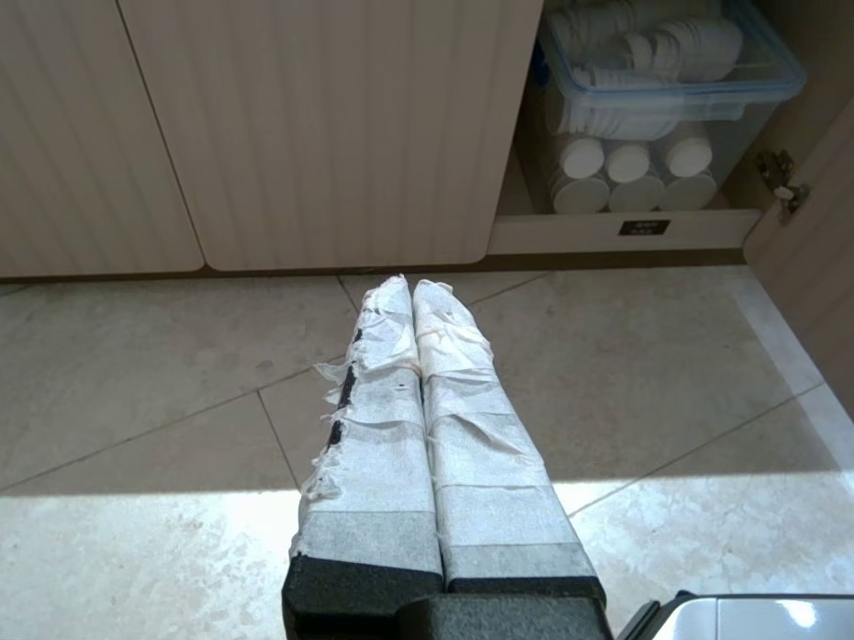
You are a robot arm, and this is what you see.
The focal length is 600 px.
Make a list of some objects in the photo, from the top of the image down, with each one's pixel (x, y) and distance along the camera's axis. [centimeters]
- clear plastic storage box: [671, 77], 81.7 cm
- beige wooden cabinet: [298, 134], 71.7 cm
- white plastic bottle: [686, 151], 83.5 cm
- white plastic bottle: [578, 156], 83.9 cm
- white plastic bottle: [625, 162], 84.9 cm

